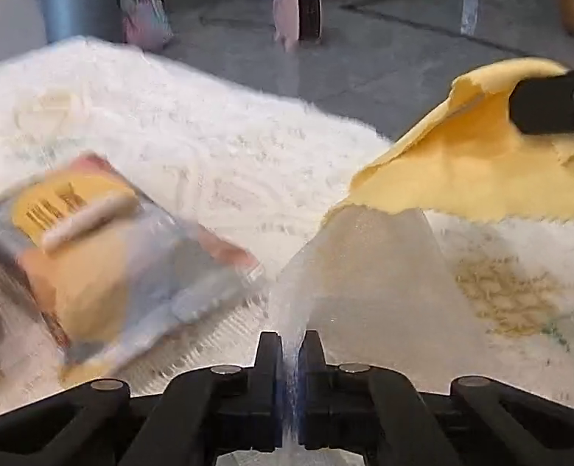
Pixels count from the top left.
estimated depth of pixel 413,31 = 1.86 m.
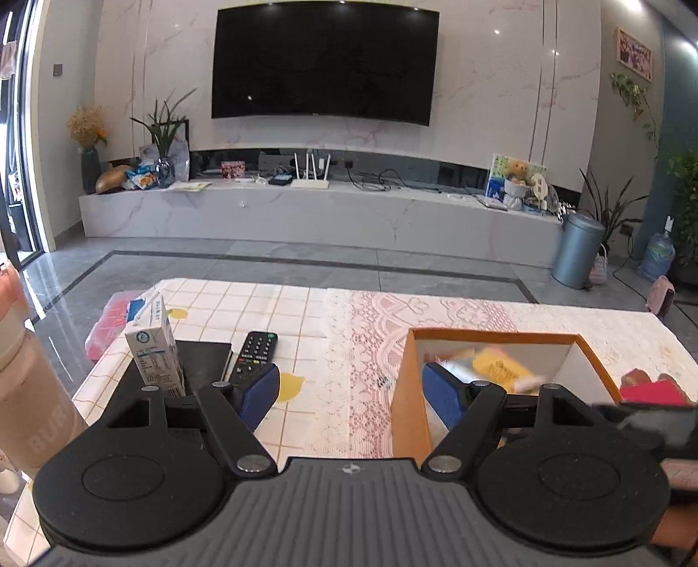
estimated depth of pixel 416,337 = 0.30 m.
